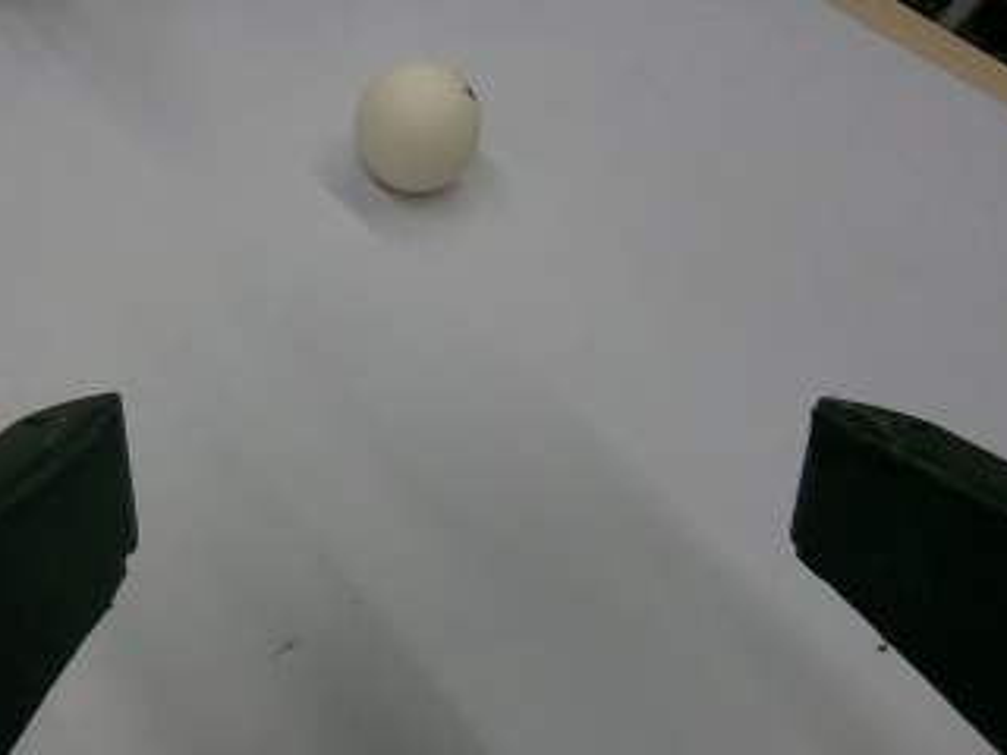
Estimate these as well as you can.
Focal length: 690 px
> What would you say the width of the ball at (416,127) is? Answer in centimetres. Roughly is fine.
Approximately 4 cm.
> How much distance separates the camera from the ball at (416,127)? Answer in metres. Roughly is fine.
Somewhere near 0.20 m.
